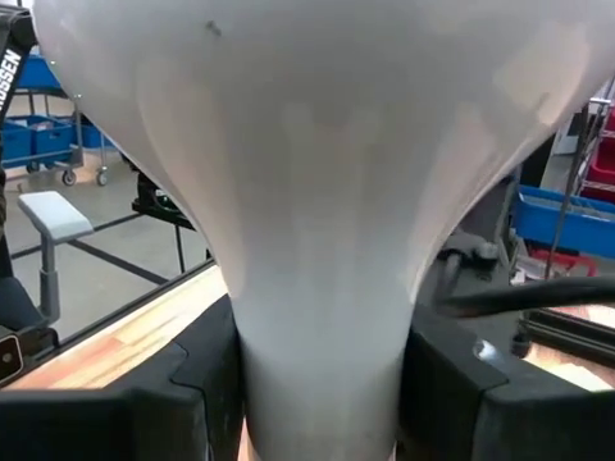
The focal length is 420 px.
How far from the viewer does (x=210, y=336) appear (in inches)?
2.91

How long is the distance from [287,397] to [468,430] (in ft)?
0.10

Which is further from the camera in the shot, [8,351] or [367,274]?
[8,351]

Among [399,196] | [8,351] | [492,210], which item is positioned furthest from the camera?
[8,351]

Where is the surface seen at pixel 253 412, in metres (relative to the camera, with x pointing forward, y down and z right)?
(0.084, 0.037, -0.011)

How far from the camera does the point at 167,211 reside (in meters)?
0.80

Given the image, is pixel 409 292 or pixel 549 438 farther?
pixel 409 292

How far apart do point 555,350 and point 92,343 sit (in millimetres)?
578

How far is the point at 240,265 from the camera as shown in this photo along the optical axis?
0.07 metres

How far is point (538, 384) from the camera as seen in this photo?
0.06 metres

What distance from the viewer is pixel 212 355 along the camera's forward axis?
67 mm

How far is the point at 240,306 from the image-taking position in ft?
0.24

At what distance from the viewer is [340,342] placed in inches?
2.77

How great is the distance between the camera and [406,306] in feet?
0.24

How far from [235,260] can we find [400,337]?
3.3 centimetres

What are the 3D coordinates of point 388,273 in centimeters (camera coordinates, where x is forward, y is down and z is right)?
(6.6, 0.7, 1.3)

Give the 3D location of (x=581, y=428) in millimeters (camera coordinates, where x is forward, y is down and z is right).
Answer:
(45, 21, 28)

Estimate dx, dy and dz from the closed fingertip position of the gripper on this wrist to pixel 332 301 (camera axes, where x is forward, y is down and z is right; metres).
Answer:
(-0.043, -0.008, 0.002)

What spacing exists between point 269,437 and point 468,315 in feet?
0.37

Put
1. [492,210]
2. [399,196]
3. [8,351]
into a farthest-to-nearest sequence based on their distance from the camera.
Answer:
[8,351] > [492,210] > [399,196]

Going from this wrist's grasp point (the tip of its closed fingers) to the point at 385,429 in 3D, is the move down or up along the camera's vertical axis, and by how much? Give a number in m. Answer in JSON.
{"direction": "down", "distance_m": 0.021}

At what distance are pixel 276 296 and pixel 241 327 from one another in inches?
0.56

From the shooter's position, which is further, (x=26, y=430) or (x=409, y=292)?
(x=409, y=292)

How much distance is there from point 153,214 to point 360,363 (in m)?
0.81

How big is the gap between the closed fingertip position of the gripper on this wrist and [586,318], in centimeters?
68.0

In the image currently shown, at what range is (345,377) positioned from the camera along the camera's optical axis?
0.243ft

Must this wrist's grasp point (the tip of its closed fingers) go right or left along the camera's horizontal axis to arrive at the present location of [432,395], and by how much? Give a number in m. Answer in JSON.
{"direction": "right", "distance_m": 0.020}
